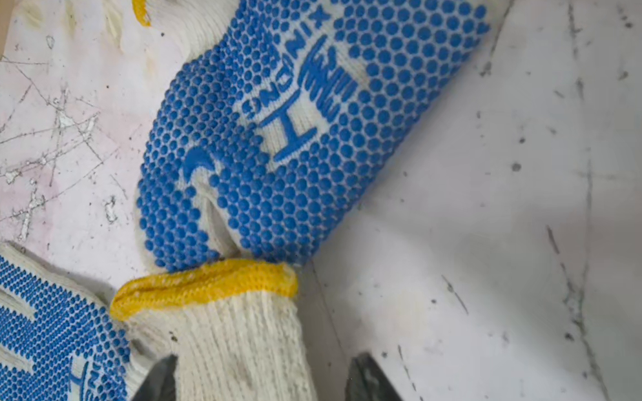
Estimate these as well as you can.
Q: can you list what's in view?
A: there are some white knit work gloves with blue dots and yellow trim on a scratched white surface, plus dark gripper tips at the bottom edge.
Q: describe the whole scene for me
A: a few knitted work gloves with blue rubber dots and yellow-edged cuffs are lying on a pale, scratched-up surface. they're mostly on the left and upper part of the view, while the right side is mostly bare. two dark gripper tips poke in at the bottom.
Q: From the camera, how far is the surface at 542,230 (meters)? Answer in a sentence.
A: Along the camera's viewing axis, the surface at 542,230 is 0.127 m out.
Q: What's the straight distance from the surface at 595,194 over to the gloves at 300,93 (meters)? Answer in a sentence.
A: The direct distance between the surface at 595,194 and the gloves at 300,93 works out to 0.082 m.
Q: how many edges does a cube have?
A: twelve edges
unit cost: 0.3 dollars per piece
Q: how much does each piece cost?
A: each piece costs 0.3 dollars.
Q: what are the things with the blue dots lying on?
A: a scuffed white surface
